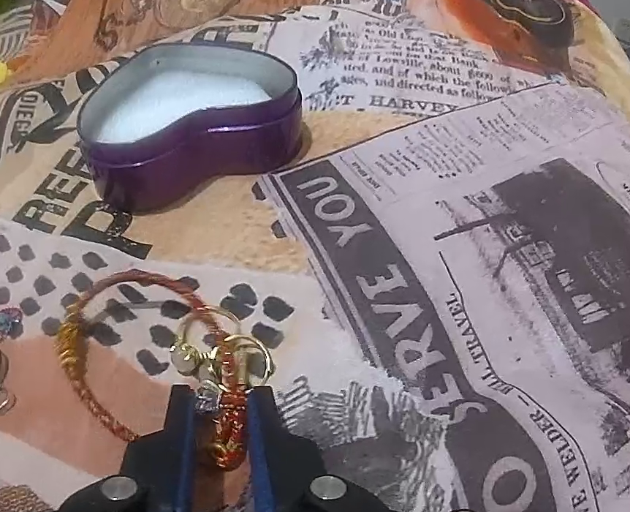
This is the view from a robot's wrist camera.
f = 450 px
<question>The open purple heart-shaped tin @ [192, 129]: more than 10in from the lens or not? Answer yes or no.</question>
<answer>No.</answer>
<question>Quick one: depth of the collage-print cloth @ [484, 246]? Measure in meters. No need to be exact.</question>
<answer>0.16</answer>
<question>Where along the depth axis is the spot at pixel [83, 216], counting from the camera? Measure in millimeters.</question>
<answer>176</answer>
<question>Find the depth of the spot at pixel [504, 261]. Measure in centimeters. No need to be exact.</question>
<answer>15</answer>
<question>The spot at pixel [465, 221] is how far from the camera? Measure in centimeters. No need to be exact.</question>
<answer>17</answer>
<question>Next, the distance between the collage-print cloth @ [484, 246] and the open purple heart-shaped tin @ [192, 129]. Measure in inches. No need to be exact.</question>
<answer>5</answer>
